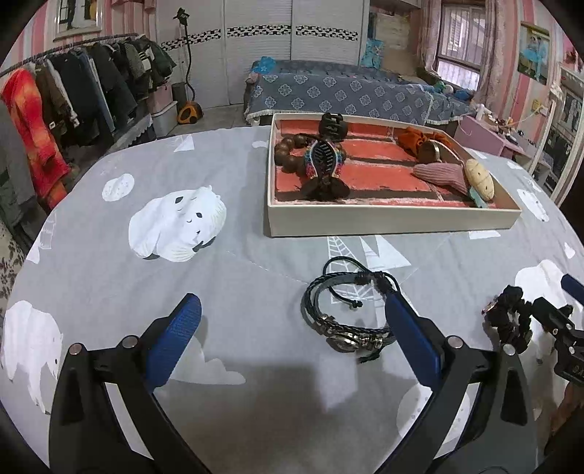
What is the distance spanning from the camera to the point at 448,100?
1.26 m

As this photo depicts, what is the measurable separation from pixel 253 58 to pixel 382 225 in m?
3.36

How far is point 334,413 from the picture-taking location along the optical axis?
9.7cm

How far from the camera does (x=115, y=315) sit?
128 mm

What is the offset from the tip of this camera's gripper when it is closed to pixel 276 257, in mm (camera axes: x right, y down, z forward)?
(-12, -15, 45)

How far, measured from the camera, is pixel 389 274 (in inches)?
6.38

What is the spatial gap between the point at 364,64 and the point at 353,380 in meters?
3.71

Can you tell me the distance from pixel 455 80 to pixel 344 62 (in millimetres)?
1669

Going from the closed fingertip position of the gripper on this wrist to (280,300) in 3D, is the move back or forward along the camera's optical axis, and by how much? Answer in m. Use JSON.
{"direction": "forward", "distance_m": 0.020}

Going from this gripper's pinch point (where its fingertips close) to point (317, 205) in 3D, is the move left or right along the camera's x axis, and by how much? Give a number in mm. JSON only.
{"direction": "right", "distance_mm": 19}

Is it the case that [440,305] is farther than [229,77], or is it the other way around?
[229,77]

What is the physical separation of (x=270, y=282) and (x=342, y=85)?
144.3 cm

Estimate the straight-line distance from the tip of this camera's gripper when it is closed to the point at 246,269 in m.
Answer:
0.05

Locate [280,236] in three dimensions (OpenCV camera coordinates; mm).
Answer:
(-9, 4, 191)

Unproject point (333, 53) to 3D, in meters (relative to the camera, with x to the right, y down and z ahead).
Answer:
(0.596, -2.567, 2.457)

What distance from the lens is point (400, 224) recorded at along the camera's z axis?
0.18 metres

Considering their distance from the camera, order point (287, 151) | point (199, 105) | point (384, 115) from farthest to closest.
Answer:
point (199, 105) → point (384, 115) → point (287, 151)

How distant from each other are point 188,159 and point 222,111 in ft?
10.00

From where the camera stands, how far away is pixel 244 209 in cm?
21.1

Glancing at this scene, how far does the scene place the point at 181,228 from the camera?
0.635 ft

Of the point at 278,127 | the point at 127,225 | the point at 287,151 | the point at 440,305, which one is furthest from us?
the point at 278,127

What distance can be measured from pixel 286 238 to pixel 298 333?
0.08m

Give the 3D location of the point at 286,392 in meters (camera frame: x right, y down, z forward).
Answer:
(-0.003, 0.094, 0.108)

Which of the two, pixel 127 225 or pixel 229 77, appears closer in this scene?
pixel 127 225

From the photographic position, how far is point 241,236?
0.19 m

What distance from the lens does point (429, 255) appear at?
17.7 cm
